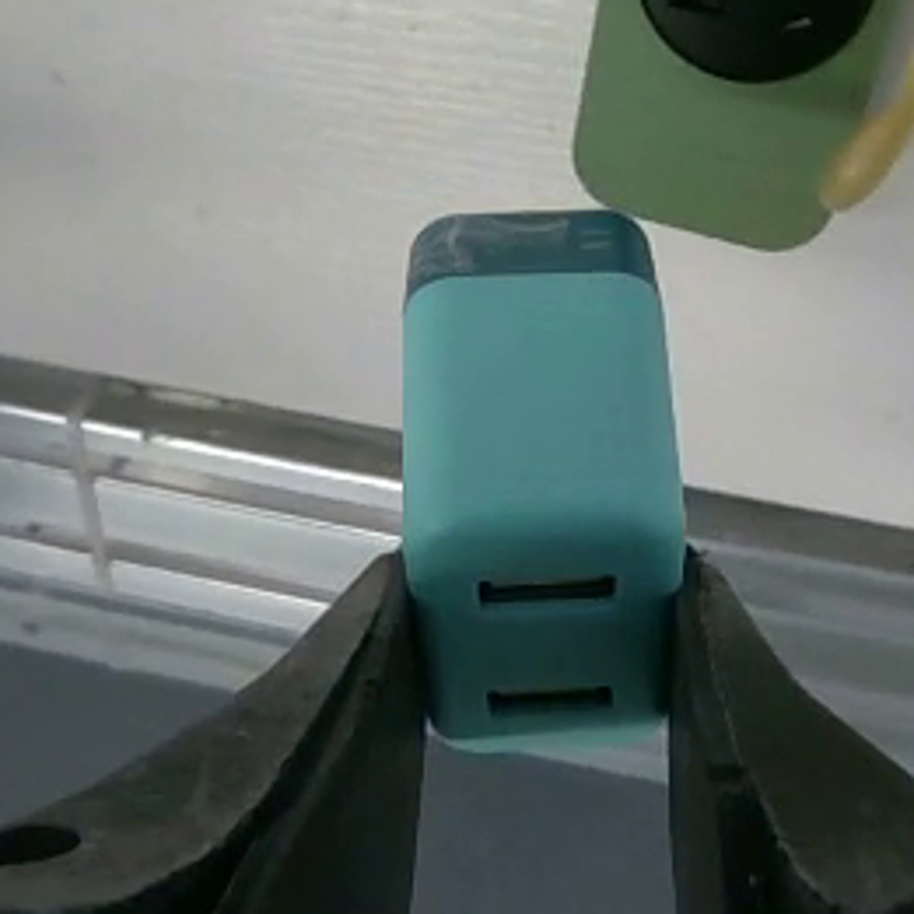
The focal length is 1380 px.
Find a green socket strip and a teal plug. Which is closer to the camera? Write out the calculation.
Green socket strip: pixel (684, 148), depth ~ 22.8 cm
Teal plug: pixel (544, 516), depth ~ 12.6 cm
Depths: 12.6 < 22.8
Closer to the camera: teal plug
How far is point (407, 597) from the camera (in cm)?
13.1
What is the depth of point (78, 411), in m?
0.337
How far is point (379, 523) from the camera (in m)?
0.338
